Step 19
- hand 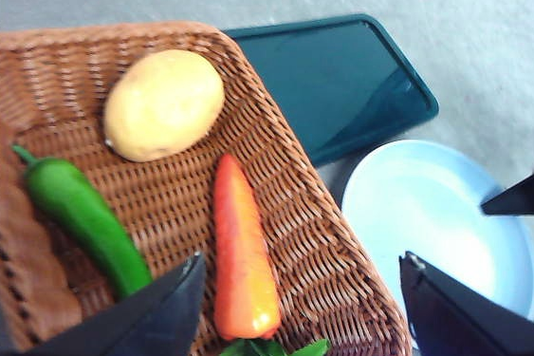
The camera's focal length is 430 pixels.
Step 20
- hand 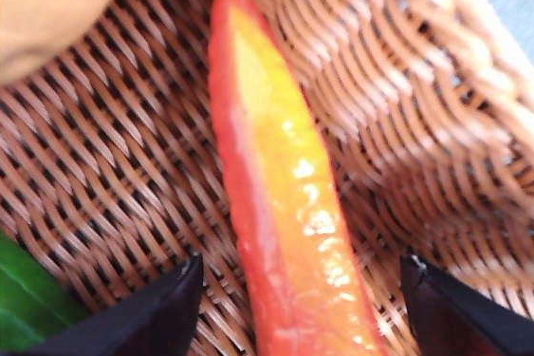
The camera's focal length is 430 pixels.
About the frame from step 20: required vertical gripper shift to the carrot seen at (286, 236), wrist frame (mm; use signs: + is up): 19
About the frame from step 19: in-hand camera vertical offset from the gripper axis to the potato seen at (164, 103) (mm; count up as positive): 21
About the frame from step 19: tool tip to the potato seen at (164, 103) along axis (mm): 163
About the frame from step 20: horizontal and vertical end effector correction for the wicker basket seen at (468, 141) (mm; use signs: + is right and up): 40, 43
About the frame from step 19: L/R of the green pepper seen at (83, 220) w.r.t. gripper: left
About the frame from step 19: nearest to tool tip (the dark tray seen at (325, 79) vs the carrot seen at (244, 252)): carrot
